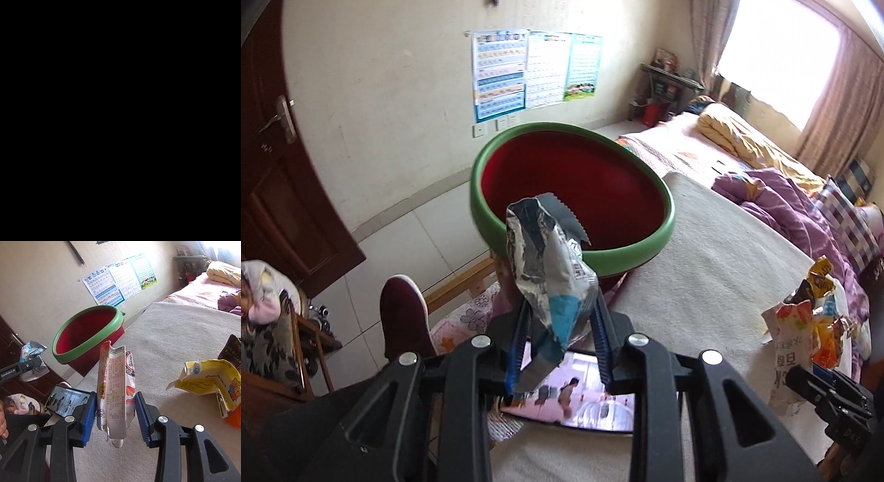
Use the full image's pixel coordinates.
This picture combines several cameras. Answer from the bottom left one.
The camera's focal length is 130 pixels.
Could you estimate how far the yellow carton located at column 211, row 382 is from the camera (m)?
Approx. 0.137 metres.

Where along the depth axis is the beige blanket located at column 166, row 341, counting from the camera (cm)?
Approx. 25.1 centimetres.

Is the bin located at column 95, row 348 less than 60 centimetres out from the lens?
Yes.

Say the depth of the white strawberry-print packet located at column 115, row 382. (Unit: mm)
Approx. 113 millimetres.

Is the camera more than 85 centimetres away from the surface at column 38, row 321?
Yes.

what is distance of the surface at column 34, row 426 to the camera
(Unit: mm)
Approx. 60 millimetres.

